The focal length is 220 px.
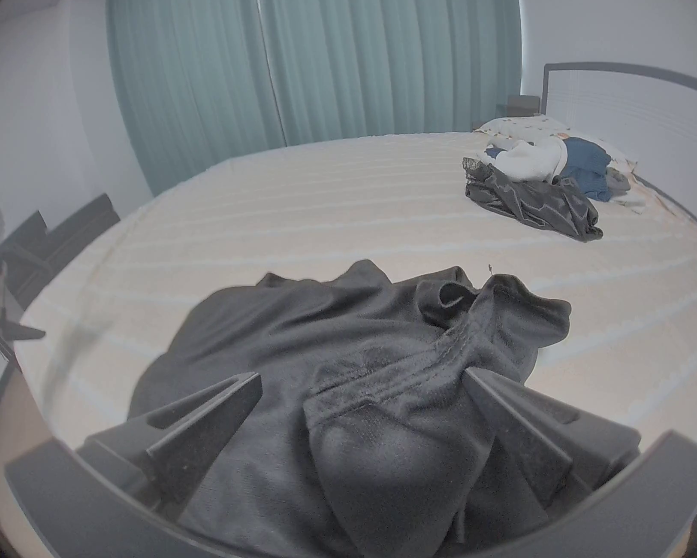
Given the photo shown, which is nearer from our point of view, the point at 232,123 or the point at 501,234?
the point at 501,234

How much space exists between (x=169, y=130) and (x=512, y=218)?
2369mm

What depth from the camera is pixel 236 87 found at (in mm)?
1147

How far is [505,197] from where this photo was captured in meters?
0.286

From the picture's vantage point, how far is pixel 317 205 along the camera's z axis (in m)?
0.397

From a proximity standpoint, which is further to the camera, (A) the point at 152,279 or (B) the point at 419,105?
(B) the point at 419,105

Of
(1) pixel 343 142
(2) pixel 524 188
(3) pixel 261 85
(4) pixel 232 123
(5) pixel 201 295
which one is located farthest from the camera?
(4) pixel 232 123

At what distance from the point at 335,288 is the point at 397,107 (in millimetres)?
1551

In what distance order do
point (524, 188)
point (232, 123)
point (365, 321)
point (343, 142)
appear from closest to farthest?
1. point (365, 321)
2. point (524, 188)
3. point (343, 142)
4. point (232, 123)

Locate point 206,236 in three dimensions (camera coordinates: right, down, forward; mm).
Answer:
(-267, -76, 371)

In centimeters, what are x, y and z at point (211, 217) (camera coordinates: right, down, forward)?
(-30.5, -13.1, 43.8)

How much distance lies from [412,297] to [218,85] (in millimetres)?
1971

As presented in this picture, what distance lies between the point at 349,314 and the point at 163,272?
1.082 ft

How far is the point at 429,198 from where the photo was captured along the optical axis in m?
0.363

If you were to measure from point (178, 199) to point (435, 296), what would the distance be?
89.6 centimetres

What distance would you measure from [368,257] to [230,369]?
183mm

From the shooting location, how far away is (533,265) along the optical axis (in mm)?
209

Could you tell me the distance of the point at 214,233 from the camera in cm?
37.3

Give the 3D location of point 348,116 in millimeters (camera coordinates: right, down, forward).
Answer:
(-4, -1082, 1274)

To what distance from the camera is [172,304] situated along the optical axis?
0.240 metres

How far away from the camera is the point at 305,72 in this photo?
1.086 meters

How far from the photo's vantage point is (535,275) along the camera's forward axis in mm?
198

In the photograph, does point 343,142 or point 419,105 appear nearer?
point 343,142
